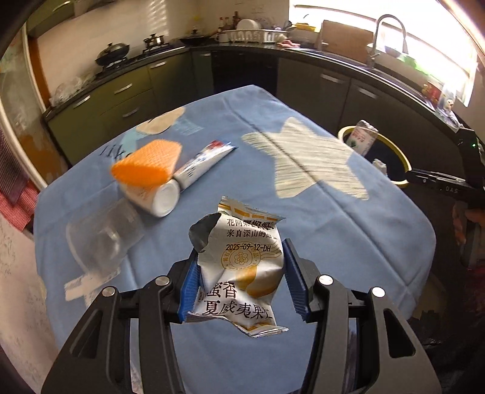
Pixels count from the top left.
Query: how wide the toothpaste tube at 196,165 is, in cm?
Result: 3cm
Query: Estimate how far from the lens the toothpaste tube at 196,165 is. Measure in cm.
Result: 24cm
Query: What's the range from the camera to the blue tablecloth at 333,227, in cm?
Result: 20cm
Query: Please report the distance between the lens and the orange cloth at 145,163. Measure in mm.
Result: 169mm
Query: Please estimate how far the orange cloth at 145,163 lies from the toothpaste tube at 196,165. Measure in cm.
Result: 8cm
